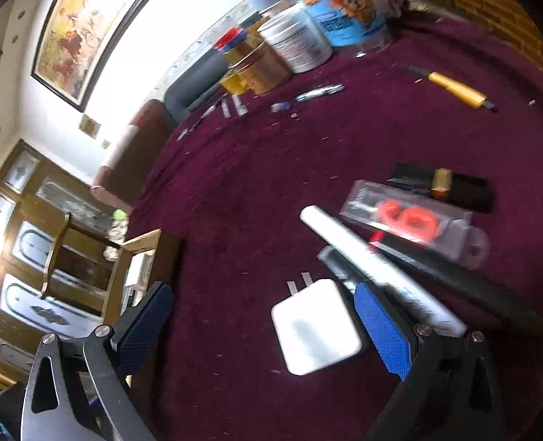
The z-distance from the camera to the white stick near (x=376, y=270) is 12.1cm.
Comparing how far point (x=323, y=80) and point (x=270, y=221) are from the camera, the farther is point (x=323, y=80).
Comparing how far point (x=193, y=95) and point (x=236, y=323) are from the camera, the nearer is point (x=236, y=323).
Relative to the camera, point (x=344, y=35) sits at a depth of 22.1cm.
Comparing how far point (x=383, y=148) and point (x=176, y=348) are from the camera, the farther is point (x=176, y=348).
